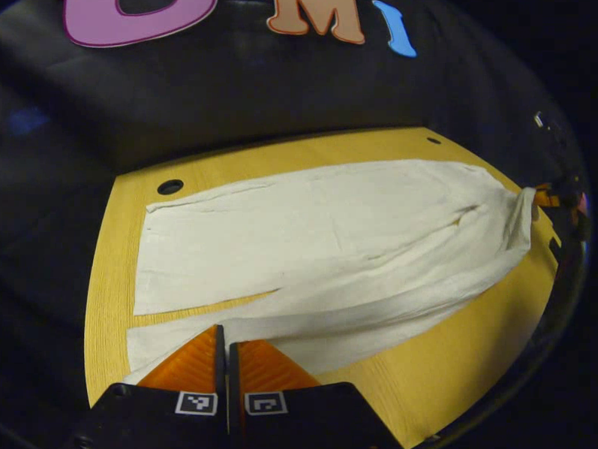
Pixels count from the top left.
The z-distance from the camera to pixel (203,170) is 0.44 meters.
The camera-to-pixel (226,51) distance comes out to 0.31 meters.
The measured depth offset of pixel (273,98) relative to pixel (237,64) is 0.09 meters.
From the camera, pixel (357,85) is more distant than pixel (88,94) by 0.26 meters.
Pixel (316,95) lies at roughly 0.48 meters from the camera.
